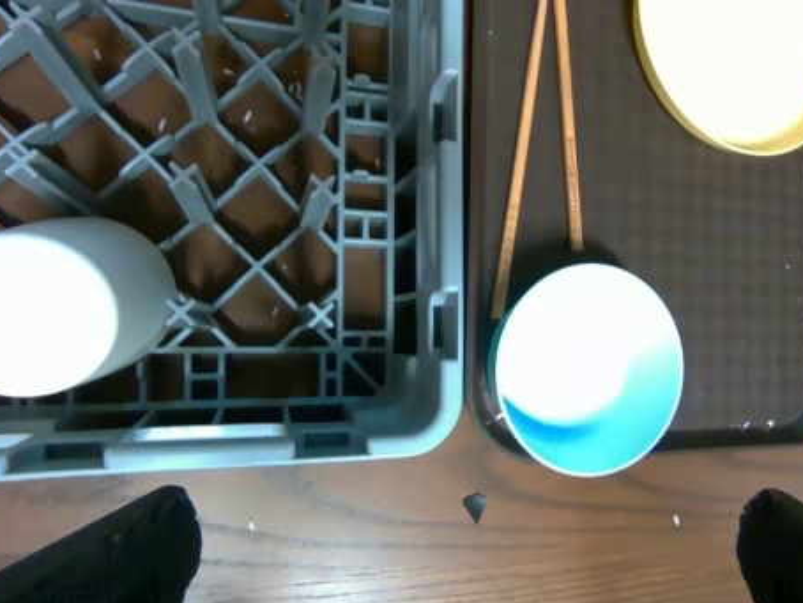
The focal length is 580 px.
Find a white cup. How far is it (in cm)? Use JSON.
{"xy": [43, 299], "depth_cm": 19.2}
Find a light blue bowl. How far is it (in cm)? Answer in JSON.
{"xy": [586, 351], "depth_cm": 36.4}
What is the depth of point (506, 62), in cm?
36.2
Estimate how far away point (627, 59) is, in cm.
39.0
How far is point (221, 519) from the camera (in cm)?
30.4
